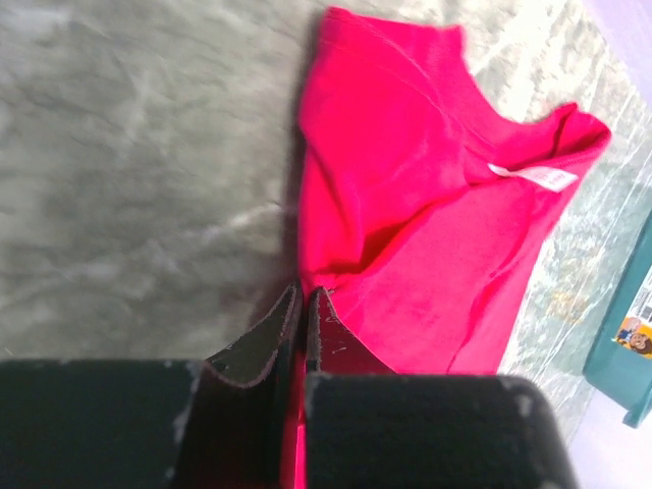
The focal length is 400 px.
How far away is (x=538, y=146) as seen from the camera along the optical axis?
0.258 metres

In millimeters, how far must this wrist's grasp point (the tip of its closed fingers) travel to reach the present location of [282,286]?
22

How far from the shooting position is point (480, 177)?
8.68 inches

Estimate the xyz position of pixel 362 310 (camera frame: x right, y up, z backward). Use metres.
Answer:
(0.018, -0.030, -0.191)

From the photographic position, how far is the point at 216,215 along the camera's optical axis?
138 millimetres

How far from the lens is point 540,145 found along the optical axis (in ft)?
0.851

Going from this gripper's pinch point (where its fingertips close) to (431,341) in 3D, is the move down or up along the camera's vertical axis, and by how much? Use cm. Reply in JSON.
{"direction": "down", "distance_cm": 4.1}

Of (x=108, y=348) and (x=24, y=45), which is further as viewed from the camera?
(x=108, y=348)

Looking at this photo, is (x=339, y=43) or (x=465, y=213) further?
(x=465, y=213)

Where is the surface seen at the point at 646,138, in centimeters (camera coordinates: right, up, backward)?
(34.3, 11.6, -42.0)

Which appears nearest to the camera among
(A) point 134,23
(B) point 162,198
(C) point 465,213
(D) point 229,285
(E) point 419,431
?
(E) point 419,431

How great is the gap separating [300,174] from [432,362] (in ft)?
0.530

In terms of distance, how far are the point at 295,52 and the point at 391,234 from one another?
9.0 centimetres

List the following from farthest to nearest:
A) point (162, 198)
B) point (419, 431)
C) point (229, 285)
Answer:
point (229, 285) > point (162, 198) > point (419, 431)

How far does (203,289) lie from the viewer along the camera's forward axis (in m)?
0.145

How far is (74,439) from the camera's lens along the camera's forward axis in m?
0.030

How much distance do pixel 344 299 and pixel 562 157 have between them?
0.585ft

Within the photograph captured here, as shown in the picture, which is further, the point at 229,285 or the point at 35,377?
the point at 229,285

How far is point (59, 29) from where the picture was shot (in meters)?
0.096

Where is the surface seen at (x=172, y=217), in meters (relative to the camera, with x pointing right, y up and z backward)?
(-0.049, 0.010, -0.129)

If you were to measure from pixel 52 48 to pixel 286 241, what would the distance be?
95 mm

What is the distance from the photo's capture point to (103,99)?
0.348 ft

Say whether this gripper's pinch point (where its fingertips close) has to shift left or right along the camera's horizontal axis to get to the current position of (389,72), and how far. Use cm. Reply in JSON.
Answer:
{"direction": "right", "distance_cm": 3.0}

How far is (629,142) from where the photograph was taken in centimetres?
38.9

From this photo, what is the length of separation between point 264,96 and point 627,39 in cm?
30.6

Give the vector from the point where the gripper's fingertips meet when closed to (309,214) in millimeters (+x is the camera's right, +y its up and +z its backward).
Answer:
(0, 30, -4)

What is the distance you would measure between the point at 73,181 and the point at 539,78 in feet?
0.842
